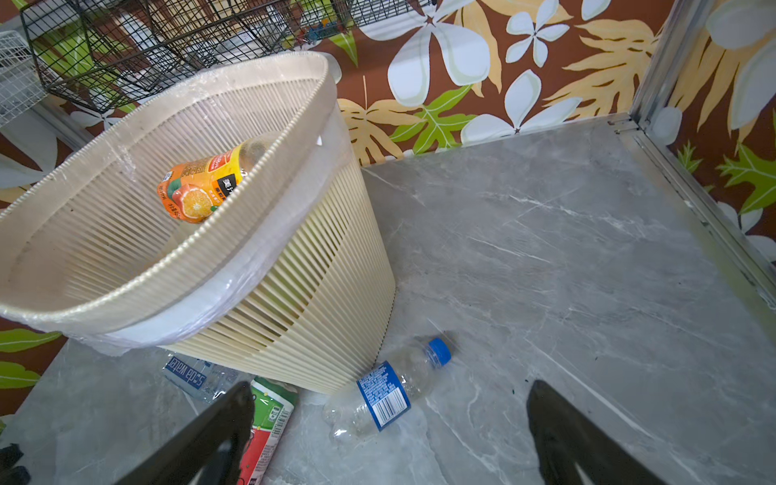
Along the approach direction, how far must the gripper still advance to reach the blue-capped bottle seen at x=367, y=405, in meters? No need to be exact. 0.12m
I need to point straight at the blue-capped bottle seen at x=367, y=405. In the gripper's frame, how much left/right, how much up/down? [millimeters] 18mm left, 187mm down
